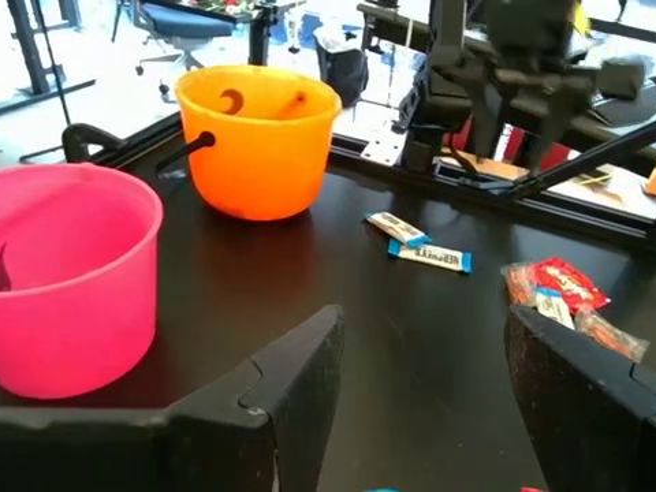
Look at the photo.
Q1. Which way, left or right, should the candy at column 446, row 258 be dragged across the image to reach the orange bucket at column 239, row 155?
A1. Left.

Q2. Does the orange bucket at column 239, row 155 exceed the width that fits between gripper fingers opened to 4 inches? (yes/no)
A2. Yes.

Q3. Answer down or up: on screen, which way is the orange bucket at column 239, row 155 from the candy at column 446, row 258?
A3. Up.

